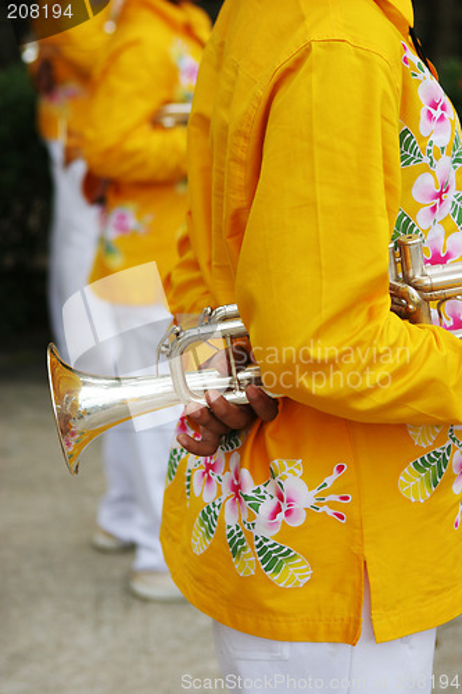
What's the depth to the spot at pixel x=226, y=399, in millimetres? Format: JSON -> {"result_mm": 2046}
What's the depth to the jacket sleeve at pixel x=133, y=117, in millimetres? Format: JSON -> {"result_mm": 3348}
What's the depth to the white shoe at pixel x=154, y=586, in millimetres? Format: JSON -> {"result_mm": 3427}
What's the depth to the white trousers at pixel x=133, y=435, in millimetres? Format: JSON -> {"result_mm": 3511}
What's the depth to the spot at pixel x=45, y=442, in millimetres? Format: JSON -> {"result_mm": 4705}
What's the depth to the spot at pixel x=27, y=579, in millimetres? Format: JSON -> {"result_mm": 3563}
